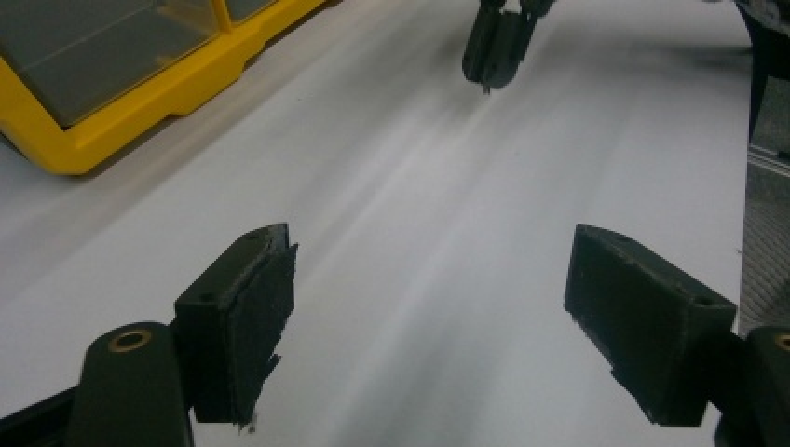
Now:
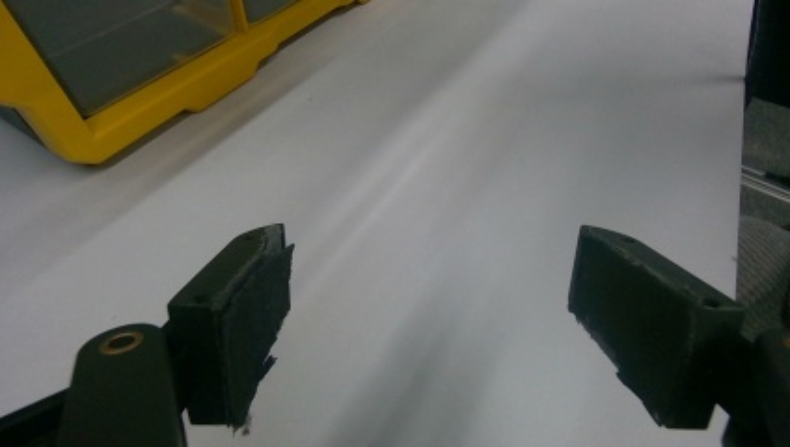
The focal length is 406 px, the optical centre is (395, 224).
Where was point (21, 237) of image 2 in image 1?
[7, 252]
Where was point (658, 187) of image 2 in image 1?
[660, 178]
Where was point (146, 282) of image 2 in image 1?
[133, 294]
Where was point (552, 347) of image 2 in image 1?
[549, 350]
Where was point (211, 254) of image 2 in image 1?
[199, 263]
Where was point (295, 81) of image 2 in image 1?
[283, 79]
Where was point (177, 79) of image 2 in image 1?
[161, 83]
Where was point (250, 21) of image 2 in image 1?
[234, 20]
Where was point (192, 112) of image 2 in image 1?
[178, 117]
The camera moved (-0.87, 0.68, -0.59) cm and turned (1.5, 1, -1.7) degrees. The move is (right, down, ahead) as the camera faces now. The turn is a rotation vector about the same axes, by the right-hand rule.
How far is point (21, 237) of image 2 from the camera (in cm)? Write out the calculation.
Match in image 1: (7, 252)
Lens distortion: small
Corrected for the turn = (7, 252) rotated by (-1.5, -1, 1.7) degrees = (-8, 251)
Parallax in x = -8 − 21 = -29 px
Pixels from centre = -8 − 395 = -403 px
Depth = (focal length × move right − pixels from centre × move ahead) ÷ parallax = (406 × (-0.87) − (-403) × (-0.59)) ÷ (-29) = (-353.22 − 237.77) ÷ (-29) = -590.99 ÷ (-29) = 20.4 cm
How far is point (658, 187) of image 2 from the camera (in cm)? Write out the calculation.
Match in image 1: (660, 178)
Lens distortion: small
Corrected for the turn = (660, 178) rotated by (-1.5, -1, 1.7) degrees = (650, 197)
Parallax in y = 197 − 187 = 10 px
Pixels from centre = 197 − 224 = -27 px
Depth = (focal length × move down − pixels from centre × move ahead) ÷ parallax = (406 × 0.68 − (-27) × (-0.59)) ÷ 10 = (276.08 − 15.93) ÷ 10 = 260.15 ÷ 10 = 26.0 cm
